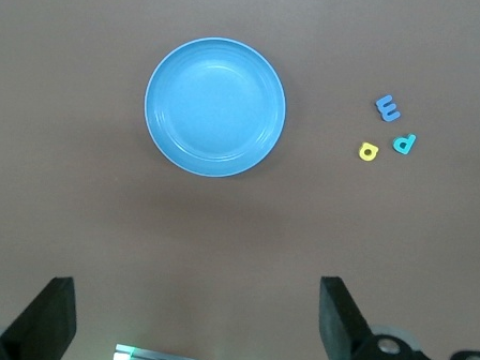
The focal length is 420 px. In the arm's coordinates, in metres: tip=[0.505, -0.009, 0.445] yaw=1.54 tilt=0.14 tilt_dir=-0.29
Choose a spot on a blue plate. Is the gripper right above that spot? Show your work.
Blue plate: at (215, 107)
Spot straight below the gripper: (229, 102)
Gap right in the image ≈ -0.019 m
Gap up in the image ≈ -0.007 m
Image right, in the arm's axes = (cos(yaw), sin(yaw)) = (cos(1.54), sin(1.54)) = (0.031, 1.000)
Image up, in the arm's axes = (-sin(yaw), cos(yaw)) = (-1.000, 0.031)
Move = gap right * image right + gap up * image up = -0.019 * (0.031, 1.000) + (-0.007) * (-1.000, 0.031) = (0.006, -0.019) m
Goal = tip + move = (0.505, -0.009) + (0.006, -0.019) = (0.511, -0.028) m
Distance to move = sqrt(0.006^2 + (-0.019)^2) = 0.01992 m
Lined up (within 0.02 m)? 0.01992 < 0.02, so yes
